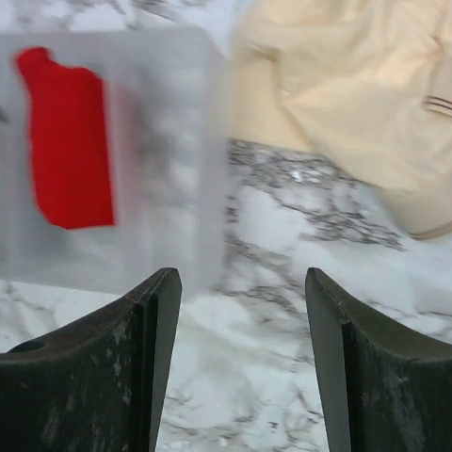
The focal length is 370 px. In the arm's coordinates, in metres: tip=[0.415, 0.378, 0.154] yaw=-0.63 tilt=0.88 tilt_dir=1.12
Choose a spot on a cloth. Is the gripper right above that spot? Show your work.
Cloth: pixel (69, 153)
Going straight down, the gripper lands at: (287, 252)
Offset right in the image ≈ -0.140 m
Offset up in the image ≈ 0.073 m
Image right, in the arm's axes = (cos(yaw), sin(yaw)) = (cos(-0.63), sin(-0.63)) = (0.808, -0.589)
Image up, in the arm's axes = (-sin(yaw), cos(yaw)) = (0.589, 0.808)
Move = offset right · image right + offset up · image up = -0.140 · (0.808, -0.589) + 0.073 · (0.589, 0.808) = (-0.070, 0.141) m
Target = tip + move = (0.415, 0.378) + (-0.070, 0.141) = (0.345, 0.519) m
Length of the move = √((-0.070)² + 0.141²) = 0.157 m
Lined up (within 0.02 m)? 0.157 ≥ 0.02, so no
